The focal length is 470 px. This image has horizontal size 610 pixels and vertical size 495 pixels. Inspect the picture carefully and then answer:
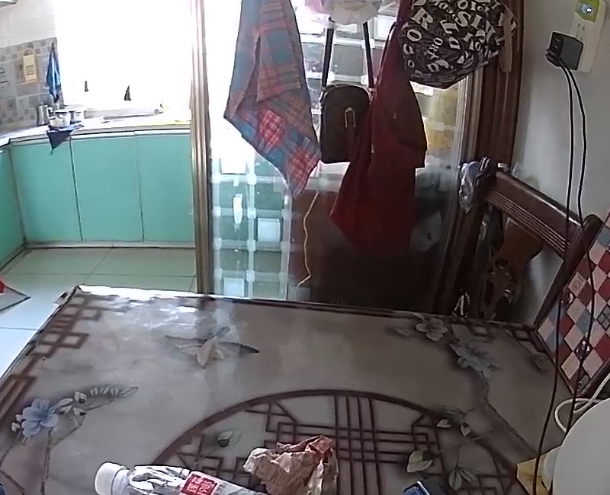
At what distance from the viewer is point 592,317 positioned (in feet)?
2.02

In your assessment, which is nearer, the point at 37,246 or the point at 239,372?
the point at 239,372

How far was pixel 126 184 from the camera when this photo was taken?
8.426 ft

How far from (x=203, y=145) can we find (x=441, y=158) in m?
0.62

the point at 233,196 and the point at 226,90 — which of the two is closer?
the point at 226,90

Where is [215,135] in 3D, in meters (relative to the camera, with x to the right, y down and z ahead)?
(-0.212, -0.284, 1.146)

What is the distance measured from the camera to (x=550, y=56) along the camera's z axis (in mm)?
716

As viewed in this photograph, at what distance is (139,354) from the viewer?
579 millimetres

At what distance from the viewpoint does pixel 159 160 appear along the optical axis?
2.53 m

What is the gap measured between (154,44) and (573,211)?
2.70 meters

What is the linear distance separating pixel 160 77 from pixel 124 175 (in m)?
0.75

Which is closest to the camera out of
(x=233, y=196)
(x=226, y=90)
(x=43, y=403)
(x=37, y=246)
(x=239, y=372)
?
(x=43, y=403)

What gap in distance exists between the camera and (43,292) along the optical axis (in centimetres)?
213.7

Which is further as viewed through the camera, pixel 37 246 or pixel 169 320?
pixel 37 246

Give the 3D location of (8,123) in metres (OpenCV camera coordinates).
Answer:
(-2.015, -0.994, 2.797)

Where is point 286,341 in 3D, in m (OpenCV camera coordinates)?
(-0.025, 0.130, 0.644)

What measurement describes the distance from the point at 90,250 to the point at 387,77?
226.0 cm

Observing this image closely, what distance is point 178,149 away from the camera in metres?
2.52

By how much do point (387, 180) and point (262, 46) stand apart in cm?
40.9

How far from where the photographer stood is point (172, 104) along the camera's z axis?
112.86 inches

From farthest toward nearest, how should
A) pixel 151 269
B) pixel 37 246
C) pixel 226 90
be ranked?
pixel 37 246
pixel 151 269
pixel 226 90

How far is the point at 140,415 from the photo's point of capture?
47.7cm

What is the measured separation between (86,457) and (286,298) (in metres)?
0.95
